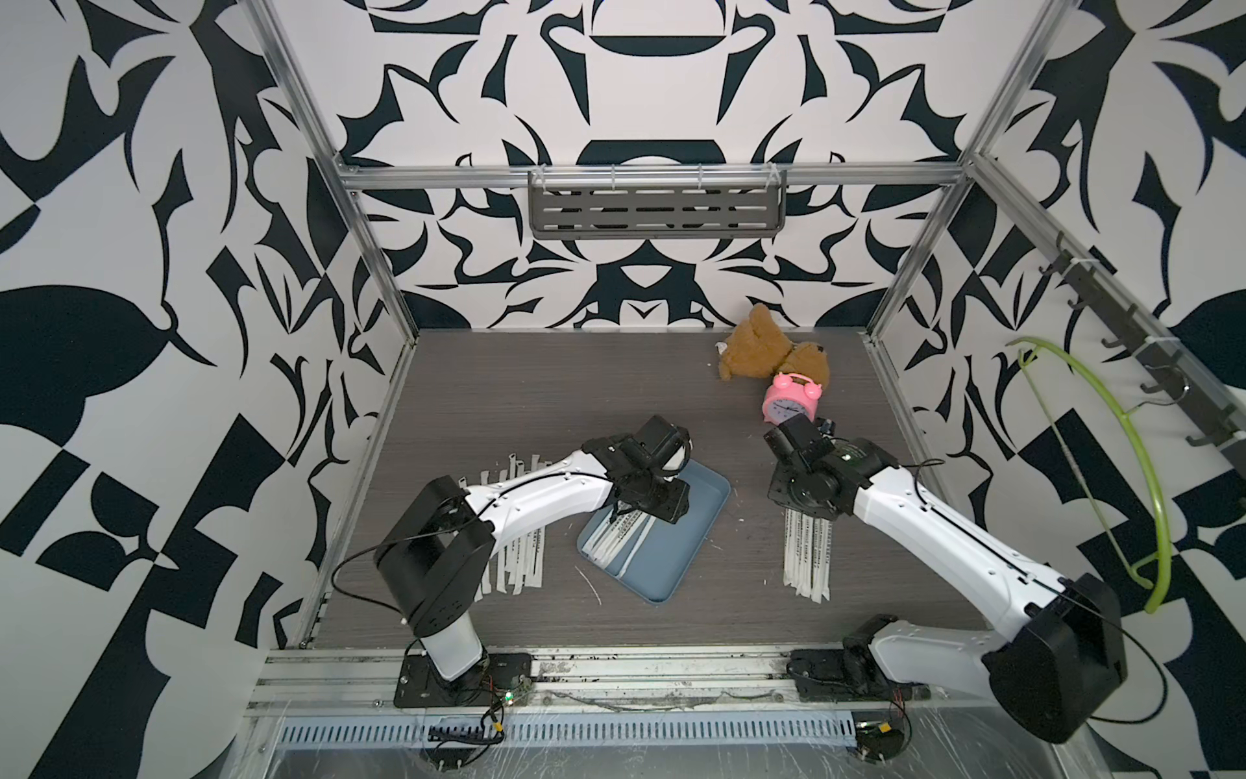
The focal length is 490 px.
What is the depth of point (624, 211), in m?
0.957
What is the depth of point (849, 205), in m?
1.024
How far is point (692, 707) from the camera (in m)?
0.737
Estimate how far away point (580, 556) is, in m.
0.842
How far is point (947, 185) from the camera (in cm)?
96.4
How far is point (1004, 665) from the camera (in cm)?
43.8
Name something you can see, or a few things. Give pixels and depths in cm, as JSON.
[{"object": "white cable duct strip", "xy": [807, 726], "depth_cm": 72.1}, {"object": "brown teddy bear", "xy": [758, 348], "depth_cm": 107.6}]
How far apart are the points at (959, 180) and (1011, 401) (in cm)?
43.1
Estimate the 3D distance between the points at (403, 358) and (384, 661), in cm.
70.4
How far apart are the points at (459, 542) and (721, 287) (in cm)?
90.3
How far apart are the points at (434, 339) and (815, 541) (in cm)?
98.6
